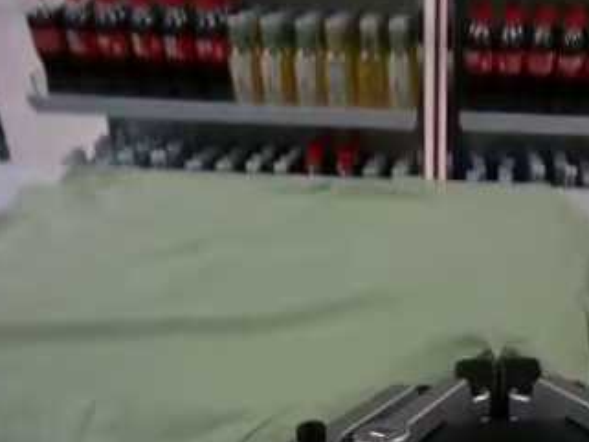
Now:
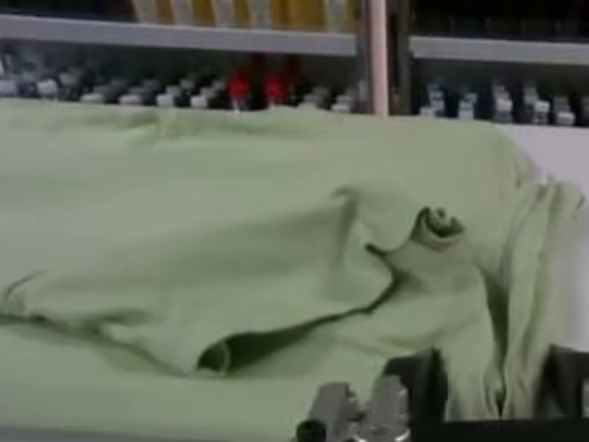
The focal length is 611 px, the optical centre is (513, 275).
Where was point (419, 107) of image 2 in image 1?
[464, 171]
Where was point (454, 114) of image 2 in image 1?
[495, 177]
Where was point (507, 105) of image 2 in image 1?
[541, 170]
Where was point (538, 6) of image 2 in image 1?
[568, 88]
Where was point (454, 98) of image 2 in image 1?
[493, 163]
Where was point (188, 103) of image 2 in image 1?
[271, 169]
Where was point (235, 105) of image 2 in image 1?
[310, 169]
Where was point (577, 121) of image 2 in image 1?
out of view
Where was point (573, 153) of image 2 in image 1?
out of view
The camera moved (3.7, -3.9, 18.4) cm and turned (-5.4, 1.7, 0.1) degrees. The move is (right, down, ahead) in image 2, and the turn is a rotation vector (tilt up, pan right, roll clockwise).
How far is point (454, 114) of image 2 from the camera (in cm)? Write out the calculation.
Same point in image 1: (495, 177)
Lens distortion: small
Corrected for the turn = (495, 177) rotated by (5.4, -1.7, -0.1) degrees = (476, 117)
Disparity in x = 476 − 454 = 22 px
Pixels from centre = 476 − 513 = -37 px
Depth = (focal length × move right − pixels from centre × move ahead) ÷ disparity = (611 × 3.7 − (-37) × 18.4) ÷ 22 = (2260.7 − (-680.8)) ÷ 22 = 2941.5 ÷ 22 = 133.7 cm
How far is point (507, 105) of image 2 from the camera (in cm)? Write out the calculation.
Same point in image 1: (541, 170)
Lens distortion: small
Corrected for the turn = (541, 170) rotated by (5.4, -1.7, -0.1) degrees = (523, 110)
Disparity in x = 523 − 507 = 16 px
Pixels from centre = 523 − 513 = 10 px
Depth = (focal length × move right − pixels from centre × move ahead) ÷ disparity = (611 × 3.7 − 10 × 18.4) ÷ 16 = (2260.7 − 184) ÷ 16 = 2076.7 ÷ 16 = 129.8 cm
